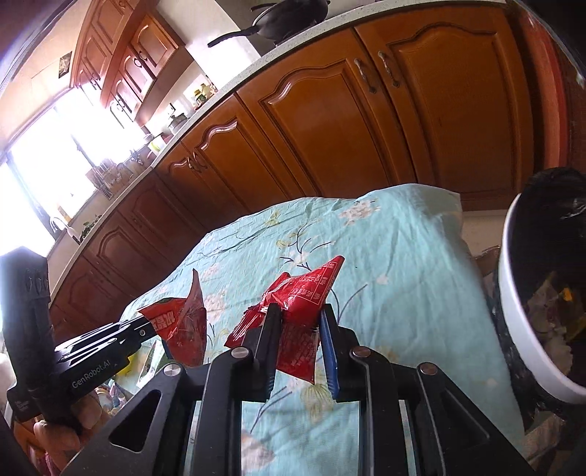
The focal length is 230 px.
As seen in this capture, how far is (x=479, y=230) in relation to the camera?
61.0cm

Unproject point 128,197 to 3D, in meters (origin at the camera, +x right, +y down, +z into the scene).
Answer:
(-1.027, -0.328, 1.061)

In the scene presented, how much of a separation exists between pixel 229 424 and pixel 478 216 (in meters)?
0.93

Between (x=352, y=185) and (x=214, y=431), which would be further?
(x=352, y=185)

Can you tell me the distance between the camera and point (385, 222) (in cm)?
23.7

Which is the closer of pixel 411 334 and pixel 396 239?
pixel 411 334

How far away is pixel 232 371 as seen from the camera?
0.07 m

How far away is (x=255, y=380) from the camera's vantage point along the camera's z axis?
67mm

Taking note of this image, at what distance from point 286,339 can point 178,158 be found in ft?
4.02

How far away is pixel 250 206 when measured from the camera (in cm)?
111.7

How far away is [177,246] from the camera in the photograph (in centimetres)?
133.2

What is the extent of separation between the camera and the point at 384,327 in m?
0.16

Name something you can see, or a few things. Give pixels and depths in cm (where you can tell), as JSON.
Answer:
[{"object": "white bin", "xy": [527, 330]}, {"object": "red wrapper", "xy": [297, 315], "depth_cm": 11.1}]

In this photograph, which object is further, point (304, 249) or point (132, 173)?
point (132, 173)

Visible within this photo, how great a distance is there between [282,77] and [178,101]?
1.32m

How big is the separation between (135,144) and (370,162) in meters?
1.89

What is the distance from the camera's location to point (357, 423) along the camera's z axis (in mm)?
119

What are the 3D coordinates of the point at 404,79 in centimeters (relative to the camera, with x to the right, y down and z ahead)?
(28.5, -45.6, 41.8)
